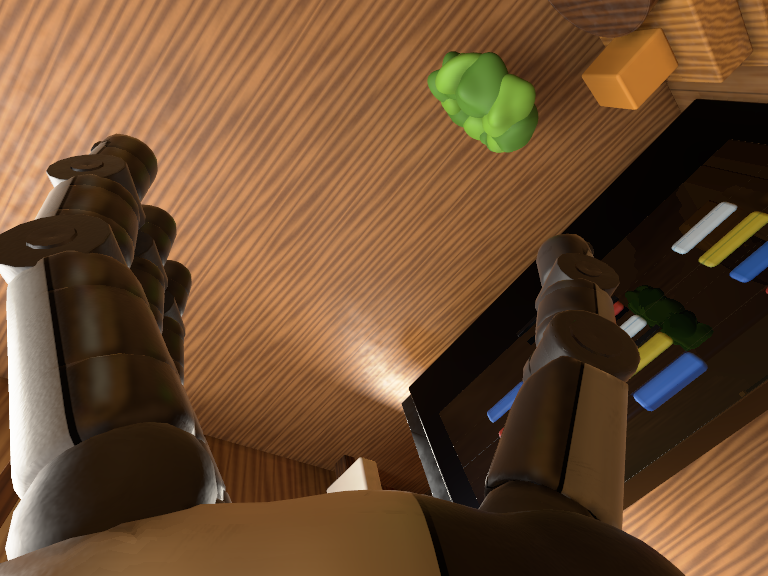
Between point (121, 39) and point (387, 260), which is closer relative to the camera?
point (121, 39)

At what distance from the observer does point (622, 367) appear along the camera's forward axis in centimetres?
8.4

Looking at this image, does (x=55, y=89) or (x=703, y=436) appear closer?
(x=55, y=89)

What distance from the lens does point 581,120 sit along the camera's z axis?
1859 millimetres

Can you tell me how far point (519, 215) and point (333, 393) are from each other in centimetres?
162.0

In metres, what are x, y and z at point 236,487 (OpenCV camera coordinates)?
(-0.908, 1.228, 2.234)

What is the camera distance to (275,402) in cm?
236.0

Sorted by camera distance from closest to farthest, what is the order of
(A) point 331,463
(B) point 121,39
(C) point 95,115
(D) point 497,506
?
(D) point 497,506, (B) point 121,39, (C) point 95,115, (A) point 331,463

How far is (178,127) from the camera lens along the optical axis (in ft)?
4.876

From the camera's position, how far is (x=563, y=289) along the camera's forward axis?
0.360 ft

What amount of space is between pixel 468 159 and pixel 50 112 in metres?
1.748

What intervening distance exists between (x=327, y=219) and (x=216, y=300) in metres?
0.729

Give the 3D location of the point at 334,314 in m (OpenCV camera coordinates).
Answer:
(-0.289, 0.155, 2.118)

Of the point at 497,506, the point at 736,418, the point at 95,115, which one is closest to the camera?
the point at 497,506

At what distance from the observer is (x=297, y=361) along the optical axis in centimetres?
223.1

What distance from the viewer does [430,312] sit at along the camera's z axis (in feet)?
7.453

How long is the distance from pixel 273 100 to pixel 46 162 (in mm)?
931

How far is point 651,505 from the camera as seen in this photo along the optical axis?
2.110 meters

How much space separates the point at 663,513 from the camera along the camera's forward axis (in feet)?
6.743

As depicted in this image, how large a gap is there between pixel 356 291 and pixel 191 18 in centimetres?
136.6

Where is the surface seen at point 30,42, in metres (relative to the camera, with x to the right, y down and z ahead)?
(-1.232, -0.856, 1.264)

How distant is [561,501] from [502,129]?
1366 millimetres

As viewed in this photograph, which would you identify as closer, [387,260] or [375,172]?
[375,172]
